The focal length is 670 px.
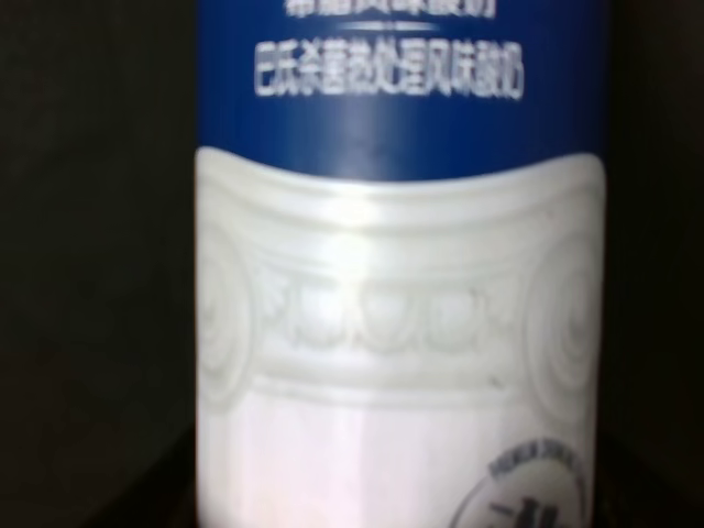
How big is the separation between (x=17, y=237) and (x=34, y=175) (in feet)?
0.073

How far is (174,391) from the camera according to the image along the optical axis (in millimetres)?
239

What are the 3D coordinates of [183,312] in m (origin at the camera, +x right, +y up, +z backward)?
(-0.058, -0.018, -0.233)

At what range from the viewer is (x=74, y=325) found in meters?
0.234

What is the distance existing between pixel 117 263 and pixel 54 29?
0.253 ft

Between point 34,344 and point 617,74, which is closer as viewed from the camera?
point 617,74

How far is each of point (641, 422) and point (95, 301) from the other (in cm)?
19.3

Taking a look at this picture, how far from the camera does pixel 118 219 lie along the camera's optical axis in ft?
0.743

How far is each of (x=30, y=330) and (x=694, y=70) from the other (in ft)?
0.767

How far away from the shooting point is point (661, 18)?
204mm

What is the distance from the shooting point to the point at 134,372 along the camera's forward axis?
0.780 ft

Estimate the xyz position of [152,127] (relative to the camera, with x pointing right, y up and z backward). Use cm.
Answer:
(-6.5, 4.4, -22.0)

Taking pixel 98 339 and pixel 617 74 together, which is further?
pixel 98 339

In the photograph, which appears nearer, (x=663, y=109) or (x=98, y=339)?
(x=663, y=109)

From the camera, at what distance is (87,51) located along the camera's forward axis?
21.5 cm

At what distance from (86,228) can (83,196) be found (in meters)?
0.011

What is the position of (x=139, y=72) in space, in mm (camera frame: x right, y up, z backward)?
(-68, 61, -217)

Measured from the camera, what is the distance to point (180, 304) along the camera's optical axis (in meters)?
0.232

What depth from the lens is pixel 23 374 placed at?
0.239m

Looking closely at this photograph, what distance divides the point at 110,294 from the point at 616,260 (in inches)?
6.71

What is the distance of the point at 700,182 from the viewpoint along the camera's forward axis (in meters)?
0.214
